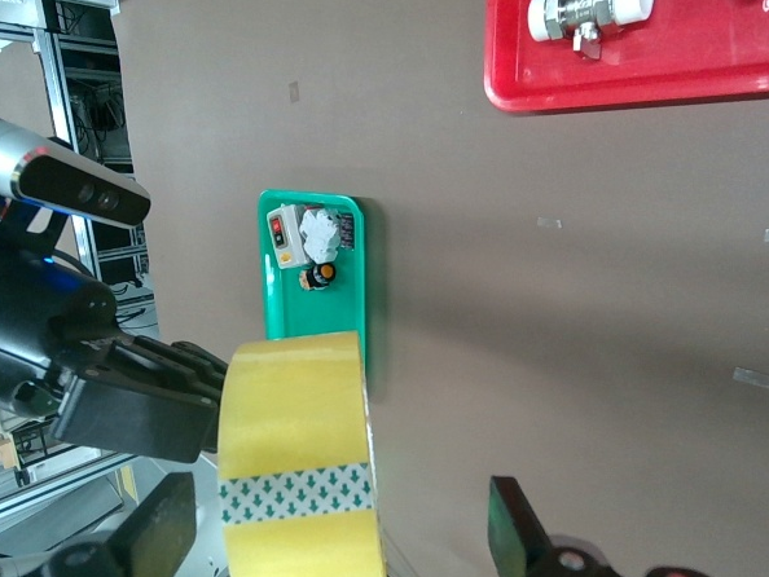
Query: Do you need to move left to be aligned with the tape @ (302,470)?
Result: Yes.
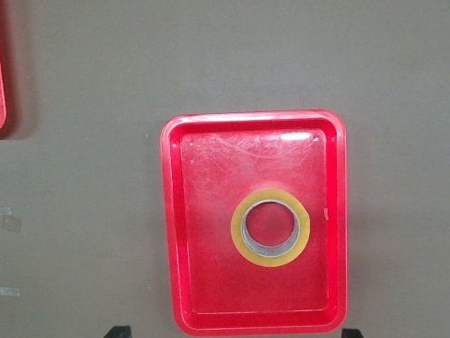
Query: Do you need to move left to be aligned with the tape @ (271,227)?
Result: No.
